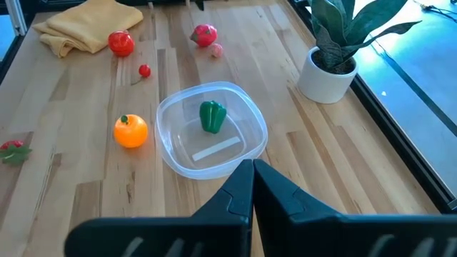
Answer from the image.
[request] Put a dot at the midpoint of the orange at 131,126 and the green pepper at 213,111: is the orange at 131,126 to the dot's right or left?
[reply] left
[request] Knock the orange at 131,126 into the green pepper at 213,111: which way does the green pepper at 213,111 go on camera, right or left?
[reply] right
